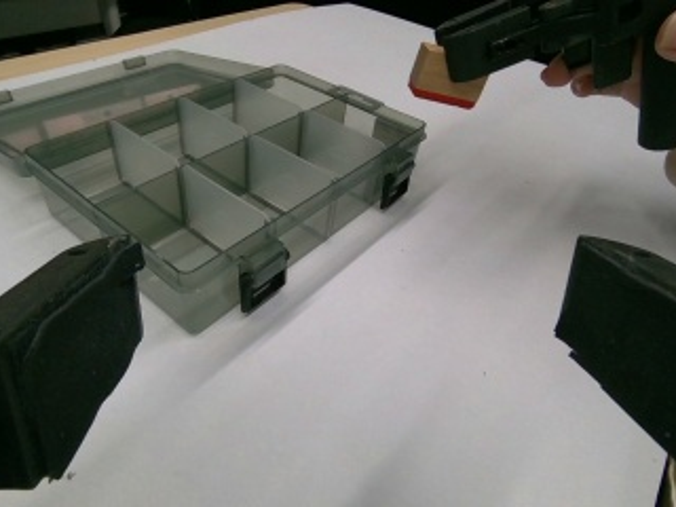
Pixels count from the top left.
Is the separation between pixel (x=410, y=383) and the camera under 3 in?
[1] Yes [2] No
[2] No
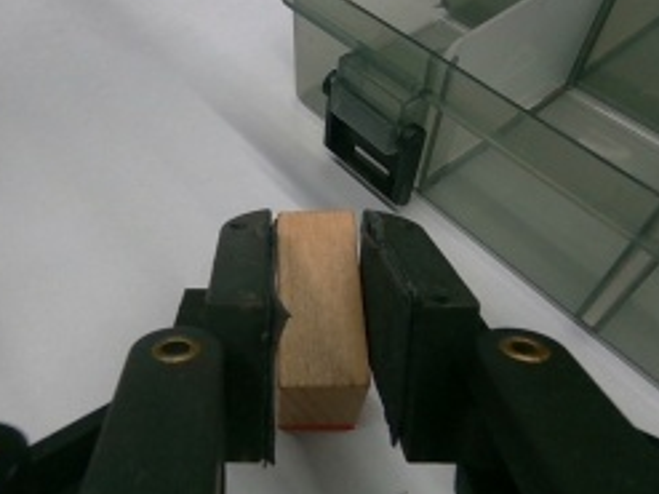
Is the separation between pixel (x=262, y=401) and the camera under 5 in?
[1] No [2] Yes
[2] Yes
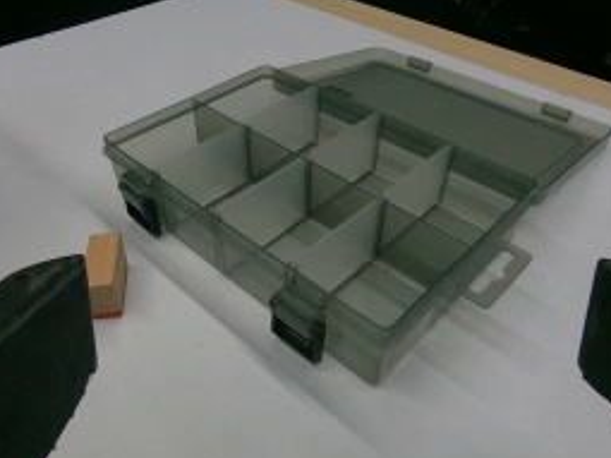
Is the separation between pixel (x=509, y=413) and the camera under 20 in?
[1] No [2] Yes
[2] Yes
